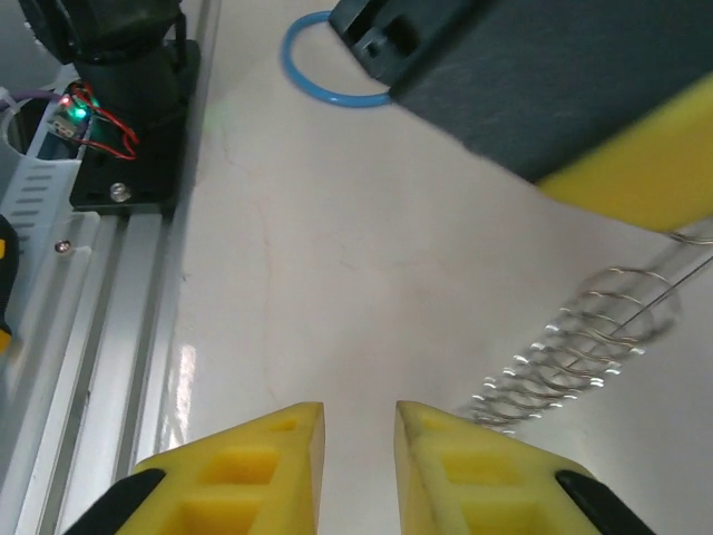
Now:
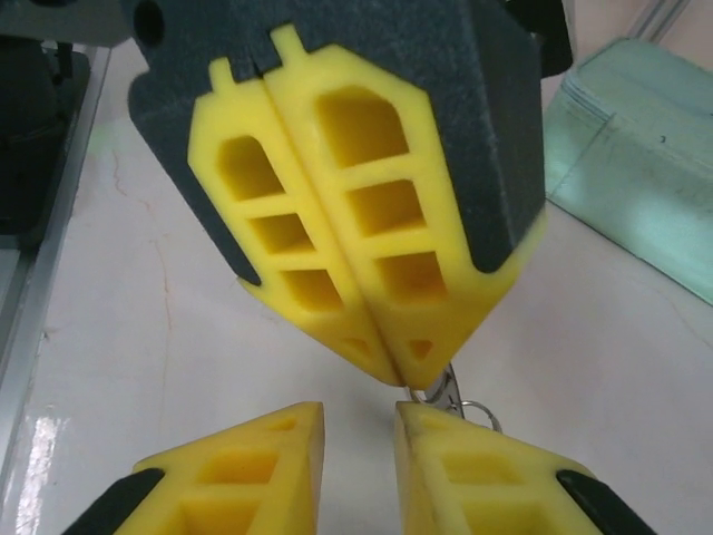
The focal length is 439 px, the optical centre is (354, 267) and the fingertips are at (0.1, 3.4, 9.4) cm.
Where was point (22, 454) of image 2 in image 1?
[176, 362]
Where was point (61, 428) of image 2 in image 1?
[199, 345]
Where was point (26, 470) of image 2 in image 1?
[179, 378]
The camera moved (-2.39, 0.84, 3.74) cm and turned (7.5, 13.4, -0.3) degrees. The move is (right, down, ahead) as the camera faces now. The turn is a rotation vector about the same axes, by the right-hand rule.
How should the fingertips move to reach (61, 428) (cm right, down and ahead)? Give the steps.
Same point in image 1: (199, 345)
Lens distortion: small
Without the rotation = (199, 345) rotated by (-7.5, -13.4, 0.3) degrees = (61, 419)
Shift in y = 419 − 428 = -9 px, too small to triangulate
Estimated depth ≈ 18.0 cm
Right of the camera ≈ -12.2 cm
Down from the camera ≈ 6.7 cm
Offset = (right, down, depth) − fingertips = (-12.2, 6.7, 18.0) − (0.1, 3.4, 9.4) = (-12.3, 3.3, 8.6) cm
Between the fingers? no
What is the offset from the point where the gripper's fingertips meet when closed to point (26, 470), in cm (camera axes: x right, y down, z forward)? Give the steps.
Same point in image 1: (179, 378)
Lens distortion: small
Without the rotation = (179, 378) rotated by (-7.5, -13.4, 0.3) degrees = (32, 461)
Shift in y = 461 − 470 = -9 px, too small to triangulate
Estimated depth ≈ 16.8 cm
Right of the camera ≈ -12.7 cm
Down from the camera ≈ 7.9 cm
Offset = (right, down, depth) − fingertips = (-12.7, 7.9, 16.8) − (0.1, 3.4, 9.4) = (-12.8, 4.5, 7.4) cm
Between the fingers? no
